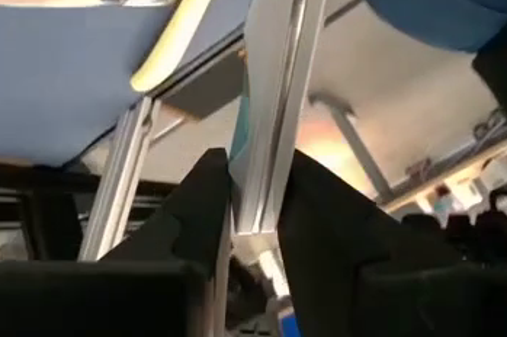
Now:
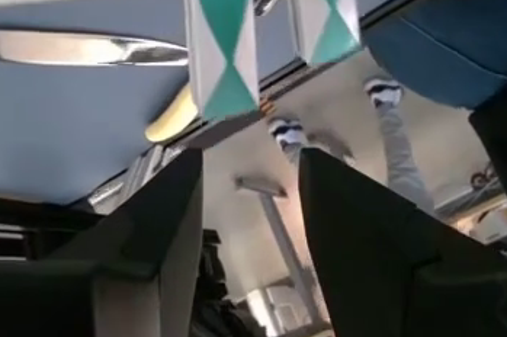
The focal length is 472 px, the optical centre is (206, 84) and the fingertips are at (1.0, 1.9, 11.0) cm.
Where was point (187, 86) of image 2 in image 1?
[167, 31]
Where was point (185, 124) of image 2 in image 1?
[169, 71]
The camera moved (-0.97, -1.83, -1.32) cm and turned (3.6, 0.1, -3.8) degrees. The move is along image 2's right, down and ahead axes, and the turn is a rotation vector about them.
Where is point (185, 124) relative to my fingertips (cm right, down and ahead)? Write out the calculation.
In image 1: (169, 71)
Lens distortion: small
Without the rotation = (169, 71) rotated by (-3.6, -0.1, 3.8) degrees = (168, 98)
Shift in y = 98 − 124 = -26 px
Pixels from centre = 98 − 84 = 14 px
Depth = (focal length × move down − pixels from centre × move ahead) ÷ shift = (472 × (-1.83) − 14 × (-1.32)) ÷ (-26) = (-863.76 − (-18.48)) ÷ (-26) = -845.28 ÷ (-26) = 32.5 cm
Right of the camera = (x − centre x) × depth ÷ focal length = (185 − 206) × 32.5 ÷ 472 = -1.4 cm
Down from the camera = (y − centre y) × depth ÷ focal length = (124 − 84) × 32.5 ÷ 472 = 2.8 cm
From the fingertips = (right, down, depth) − fingertips = (-1.4, 2.8, 32.5) − (1.0, 1.9, 11.0) = (-2.4, 0.9, 21.5) cm
Between the fingers? no
